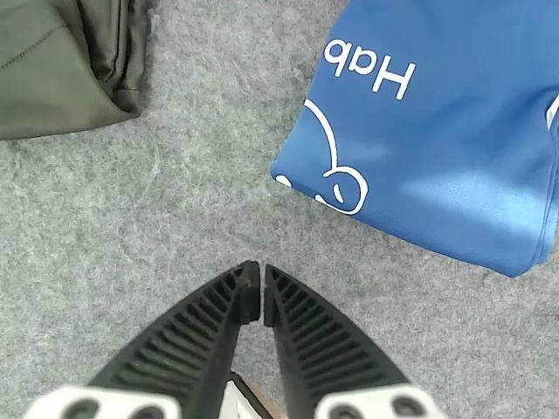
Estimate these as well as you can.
Comparing how far the spot at x=255, y=284 and the spot at x=522, y=140 are from the camera, the farther is the spot at x=522, y=140.
Comparing the spot at x=176, y=16 with the spot at x=284, y=326, the nearer to the camera is the spot at x=284, y=326.
In this image, the spot at x=446, y=326 is behind the spot at x=290, y=287 by roughly 0.161 metres.
